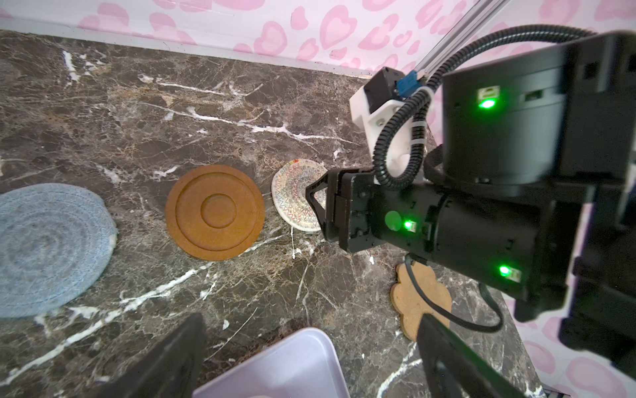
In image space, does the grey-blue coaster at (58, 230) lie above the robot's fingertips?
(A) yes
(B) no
A
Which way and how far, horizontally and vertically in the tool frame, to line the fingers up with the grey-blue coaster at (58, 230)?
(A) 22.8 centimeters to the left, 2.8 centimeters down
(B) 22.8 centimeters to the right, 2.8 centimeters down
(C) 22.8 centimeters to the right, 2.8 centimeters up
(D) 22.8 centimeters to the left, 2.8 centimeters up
A
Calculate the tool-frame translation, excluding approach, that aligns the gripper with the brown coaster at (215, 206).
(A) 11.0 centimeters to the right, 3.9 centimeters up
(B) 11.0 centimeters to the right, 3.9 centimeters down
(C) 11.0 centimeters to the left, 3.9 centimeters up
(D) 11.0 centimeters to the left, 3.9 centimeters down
D
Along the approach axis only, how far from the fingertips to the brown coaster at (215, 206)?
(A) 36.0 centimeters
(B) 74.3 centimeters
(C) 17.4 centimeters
C
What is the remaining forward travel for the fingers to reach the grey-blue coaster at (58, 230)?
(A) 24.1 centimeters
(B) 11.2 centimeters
B
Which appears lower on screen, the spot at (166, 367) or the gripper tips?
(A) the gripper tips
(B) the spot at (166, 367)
B
